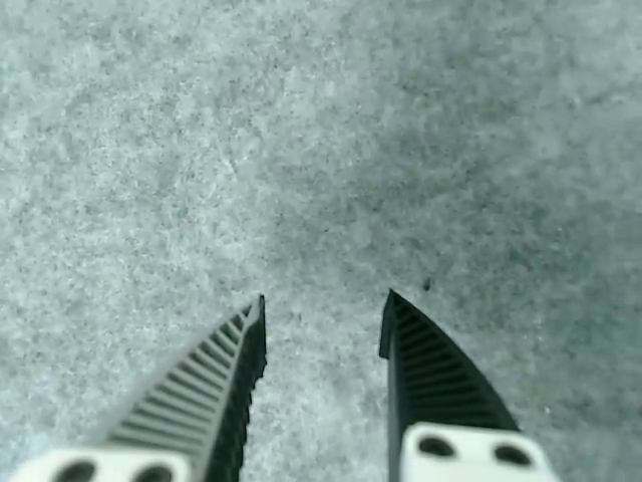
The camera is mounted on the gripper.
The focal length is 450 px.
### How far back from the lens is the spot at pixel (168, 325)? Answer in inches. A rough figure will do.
6

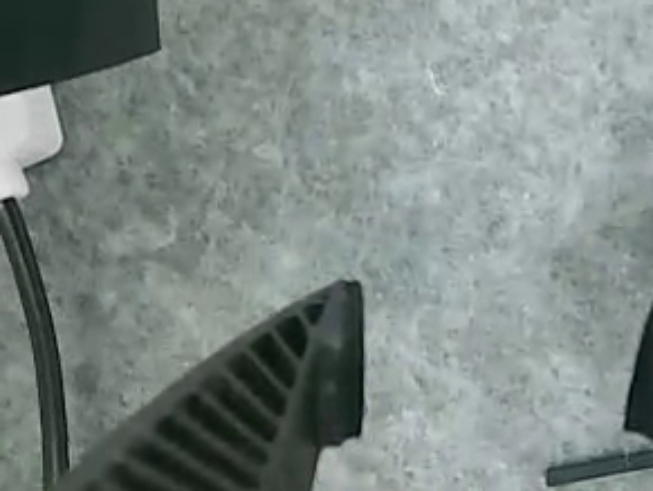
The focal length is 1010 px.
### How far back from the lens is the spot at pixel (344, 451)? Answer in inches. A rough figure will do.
9

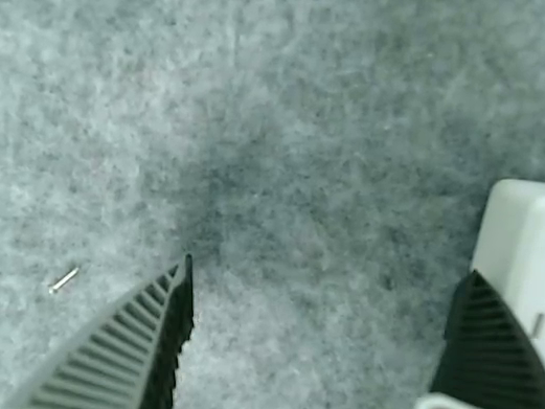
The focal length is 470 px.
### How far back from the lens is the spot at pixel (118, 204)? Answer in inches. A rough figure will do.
5

